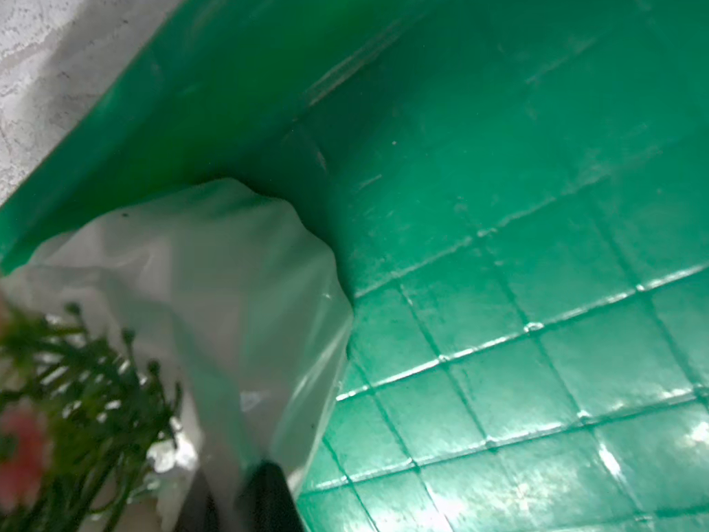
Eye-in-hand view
Q1. Does the camera see the spot at pixel 409,127 at a greater distance than the spot at pixel 273,475?
A1. yes

Q2. Does the camera see the spot at pixel 126,91 at a greater distance than the spot at pixel 598,420?
A2. no

Q3. Does the camera see the spot at pixel 635,418 at a greater distance than the spot at pixel 106,135?
A3. yes

Q4. So is the spot at pixel 668,293 further from the camera than 10 inches, would you say?
A4. no

Q5. In the actual world, the spot at pixel 106,135 is how far from the spot at pixel 273,475 in inches? No need to be exact.
A5. About 3 inches.

Q6. Please estimate how far the spot at pixel 635,418 lies from the spot at pixel 409,127. Use inches. No need to be exact.
A6. Around 4 inches, point to point.

